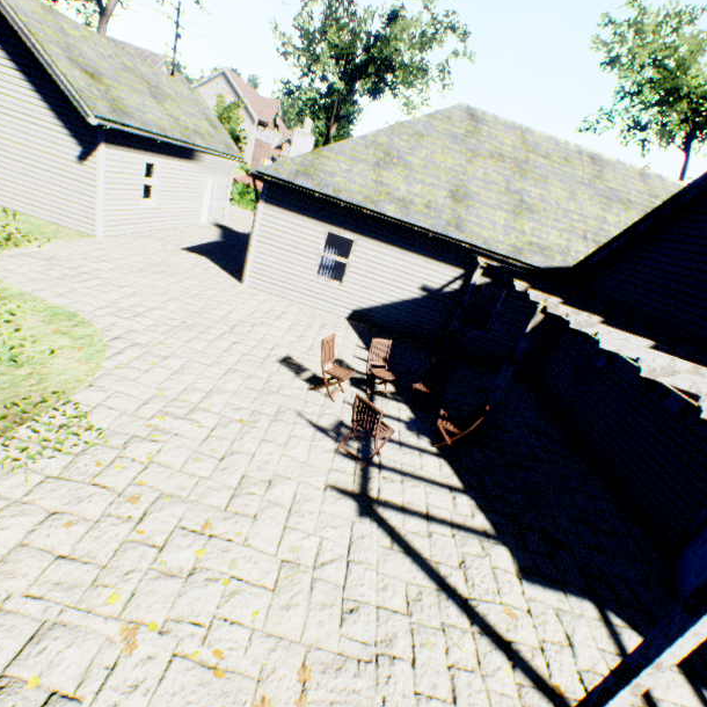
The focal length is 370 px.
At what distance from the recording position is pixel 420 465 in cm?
641

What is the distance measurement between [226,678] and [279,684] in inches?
17.5

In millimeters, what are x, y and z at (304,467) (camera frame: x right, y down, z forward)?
(-734, 1699, 5509)

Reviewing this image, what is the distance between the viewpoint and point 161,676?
2.93 m

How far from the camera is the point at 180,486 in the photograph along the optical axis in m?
4.57

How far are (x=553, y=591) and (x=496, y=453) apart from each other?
292 cm

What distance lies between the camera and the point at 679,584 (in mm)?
5557

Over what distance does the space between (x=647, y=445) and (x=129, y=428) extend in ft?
30.4

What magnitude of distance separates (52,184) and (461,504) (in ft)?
47.4

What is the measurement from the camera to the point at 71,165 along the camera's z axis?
36.8ft

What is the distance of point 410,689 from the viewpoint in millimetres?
3370

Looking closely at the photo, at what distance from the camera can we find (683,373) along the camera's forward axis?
3760 mm

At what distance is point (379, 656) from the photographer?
3.53 metres

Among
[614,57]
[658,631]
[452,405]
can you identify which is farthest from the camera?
[614,57]

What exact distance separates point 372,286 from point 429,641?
9537 mm

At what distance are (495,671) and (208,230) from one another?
746 inches

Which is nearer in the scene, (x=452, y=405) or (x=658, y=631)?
(x=658, y=631)

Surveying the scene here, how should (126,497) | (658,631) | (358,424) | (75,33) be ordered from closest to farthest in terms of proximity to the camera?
1. (658,631)
2. (126,497)
3. (358,424)
4. (75,33)

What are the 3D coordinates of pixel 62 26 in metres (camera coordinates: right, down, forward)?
(-8.51, -9.56, 10.94)

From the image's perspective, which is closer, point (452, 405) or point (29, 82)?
point (452, 405)

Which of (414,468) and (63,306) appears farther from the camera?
(63,306)

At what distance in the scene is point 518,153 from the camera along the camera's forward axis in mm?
13331

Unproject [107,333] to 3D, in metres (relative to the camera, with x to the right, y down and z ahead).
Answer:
(-4.73, -0.39, 7.14)
